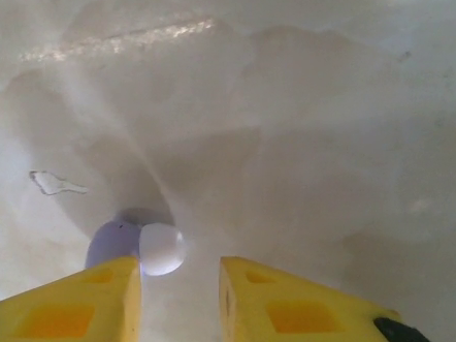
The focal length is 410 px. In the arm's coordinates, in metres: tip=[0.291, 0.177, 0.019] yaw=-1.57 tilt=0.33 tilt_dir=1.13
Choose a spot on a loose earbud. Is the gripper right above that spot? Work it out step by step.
Loose earbud: pixel (145, 246)
Where the gripper would land: (189, 256)
Gap right in the picture ≈ -0.010 m
Gap up in the picture ≈ 0.004 m
Picture right, in the arm's axes = (cos(yaw), sin(yaw)) = (cos(-1.57), sin(-1.57)) = (0.001, -1.000)
Picture up, in the arm's axes = (-sin(yaw), cos(yaw)) = (1.000, 0.001)
Move = gap right * picture right + gap up * picture up = -0.010 * (0.001, -1.000) + 0.004 * (1.000, 0.001) = (0.004, 0.010) m
Goal = tip + move = (0.291, 0.177) + (0.004, 0.010) = (0.295, 0.187) m
Length of the move = sqrt(0.004^2 + 0.010^2) = 0.011 m
Lined up (within 0.02 m)? 0.011 < 0.02, so yes
